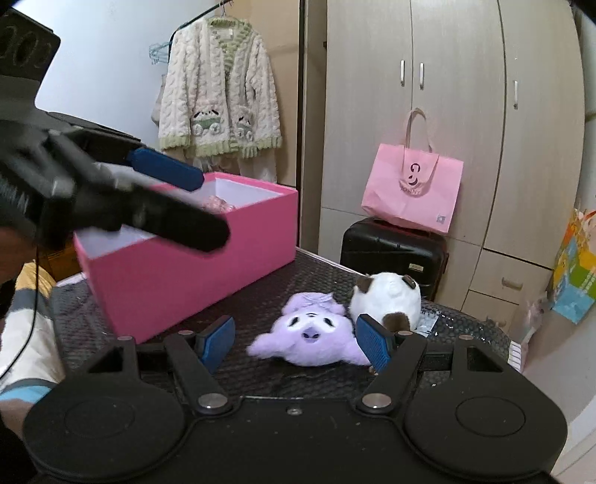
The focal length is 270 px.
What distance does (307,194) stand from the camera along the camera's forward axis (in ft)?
4.423

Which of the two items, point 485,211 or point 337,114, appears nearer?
point 485,211

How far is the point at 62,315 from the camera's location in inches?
10.56

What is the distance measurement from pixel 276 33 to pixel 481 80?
3.196 feet

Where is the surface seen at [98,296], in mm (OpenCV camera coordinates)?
(-182, 35, 211)

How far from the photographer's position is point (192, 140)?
97.4 cm

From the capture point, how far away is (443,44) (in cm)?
64.8

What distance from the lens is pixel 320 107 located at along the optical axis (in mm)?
1219

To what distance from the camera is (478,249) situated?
34.67 inches

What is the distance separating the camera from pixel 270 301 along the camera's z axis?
339 mm

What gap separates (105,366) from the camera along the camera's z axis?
0.213ft

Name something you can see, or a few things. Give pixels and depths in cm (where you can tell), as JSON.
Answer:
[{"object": "black suitcase", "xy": [394, 249], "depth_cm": 84.6}, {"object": "pink open box", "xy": [194, 256]}, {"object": "cream cardigan", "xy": [220, 93], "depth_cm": 95.3}, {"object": "pink paper bag", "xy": [411, 185], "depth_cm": 83.6}, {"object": "purple plush", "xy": [311, 339], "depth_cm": 23.6}]

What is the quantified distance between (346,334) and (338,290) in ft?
0.412

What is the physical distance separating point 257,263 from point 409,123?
2.729 ft

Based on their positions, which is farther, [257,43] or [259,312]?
[257,43]

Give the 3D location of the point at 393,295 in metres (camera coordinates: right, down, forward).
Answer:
(0.090, 0.033, 0.237)

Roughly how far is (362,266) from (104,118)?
149.7cm

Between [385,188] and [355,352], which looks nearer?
[355,352]
